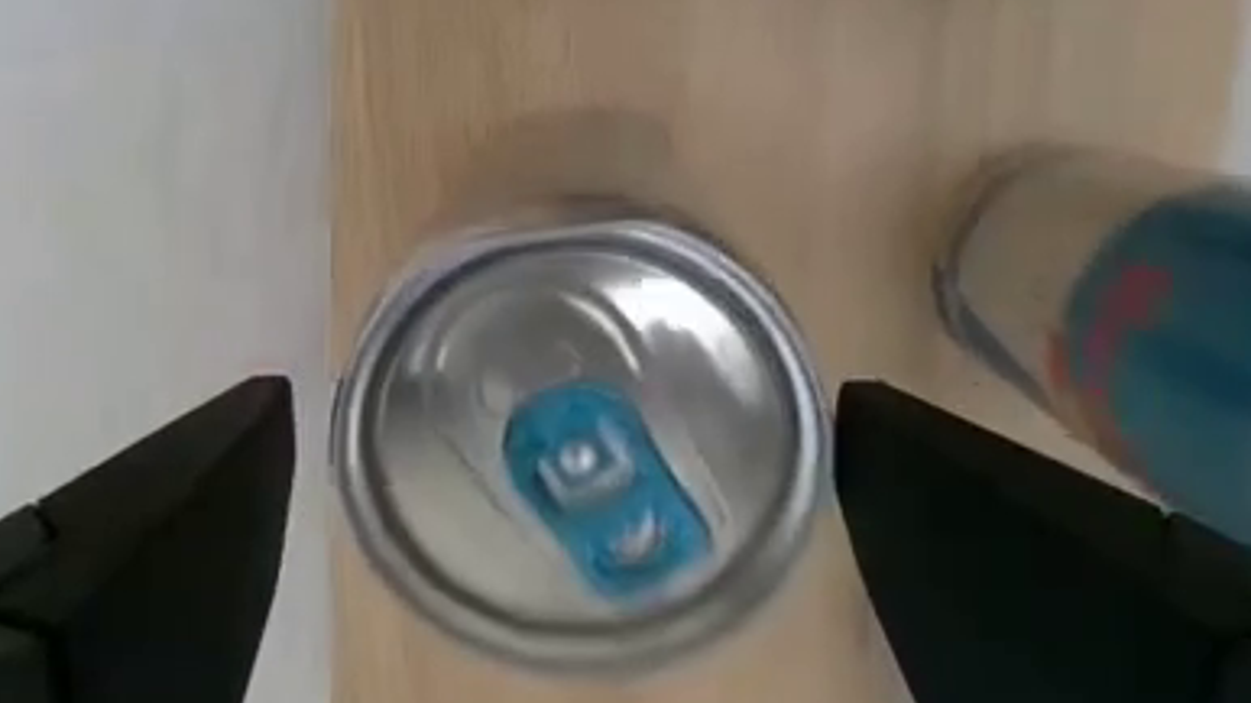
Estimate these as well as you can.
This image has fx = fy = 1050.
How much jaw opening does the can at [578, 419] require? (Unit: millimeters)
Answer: 52 millimeters
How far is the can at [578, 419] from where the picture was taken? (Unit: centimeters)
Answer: 11.0 centimeters
